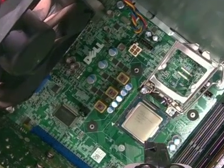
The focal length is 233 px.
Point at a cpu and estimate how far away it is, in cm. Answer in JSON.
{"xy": [144, 122], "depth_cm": 23.9}
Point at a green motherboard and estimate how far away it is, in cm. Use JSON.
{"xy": [81, 92], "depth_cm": 24.3}
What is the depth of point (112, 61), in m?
0.243
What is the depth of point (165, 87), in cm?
23.6
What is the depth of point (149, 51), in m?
0.243
